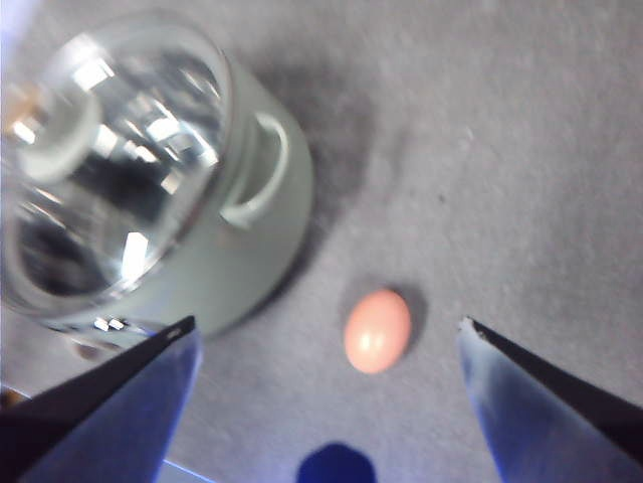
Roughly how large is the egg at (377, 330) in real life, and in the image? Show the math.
Real span ~ 5.6 cm
Edge pixels: (377, 291), (377, 371)
Span in pixels = 371 - 291 = 80 px
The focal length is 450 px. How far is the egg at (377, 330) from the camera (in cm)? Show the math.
Distance from the camera = focal length * real span / span in pixels = 450 * 5.6 / 80 = 31.5 cm
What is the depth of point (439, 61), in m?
0.390
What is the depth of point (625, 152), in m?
0.309
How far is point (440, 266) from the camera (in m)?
0.339
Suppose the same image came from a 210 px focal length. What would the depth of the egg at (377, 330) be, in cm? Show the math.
Distance from the camera = focal length * real span / span in pixels = 210 * 5.6 / 80 = 14.7 cm
